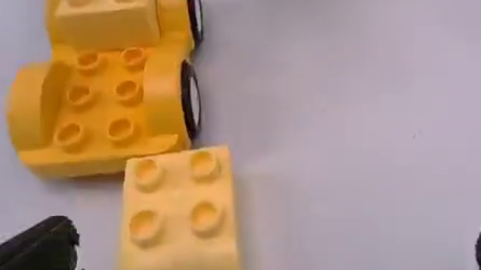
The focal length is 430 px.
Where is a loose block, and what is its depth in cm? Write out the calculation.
Position in the image: (184, 261)
Opposite edges: (118, 254), (239, 237)
Apparent span = sqrt((239 - 118)**2 + (254 - 237)**2) = 122 px
Actual span ~ 3.3 cm
Depth = focal length * actual span / apparent span = 430 * 3.3 / 122 = 11.6 cm
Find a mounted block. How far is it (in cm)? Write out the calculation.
Position in the image: (108, 15)
Opposite edges: (58, 2), (155, 2)
Apparent span = 155 - 58 = 97 px
Actual span ~ 3.4 cm
Depth = focal length * actual span / apparent span = 430 * 3.4 / 97 = 15.1 cm
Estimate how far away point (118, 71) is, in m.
0.15
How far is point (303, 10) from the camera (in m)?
0.21
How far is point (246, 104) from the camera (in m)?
0.17
